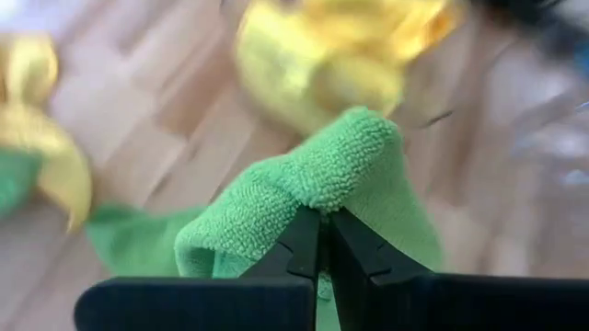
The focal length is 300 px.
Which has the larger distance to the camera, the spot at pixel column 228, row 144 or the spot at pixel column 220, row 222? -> the spot at pixel column 228, row 144
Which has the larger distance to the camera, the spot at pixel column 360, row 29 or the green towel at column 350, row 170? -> the spot at pixel column 360, row 29
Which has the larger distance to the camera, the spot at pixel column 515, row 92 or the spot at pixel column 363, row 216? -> the spot at pixel column 515, row 92
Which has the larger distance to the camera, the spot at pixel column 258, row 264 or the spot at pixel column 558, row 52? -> the spot at pixel column 558, row 52
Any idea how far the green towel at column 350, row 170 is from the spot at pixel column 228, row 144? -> 0.189 meters
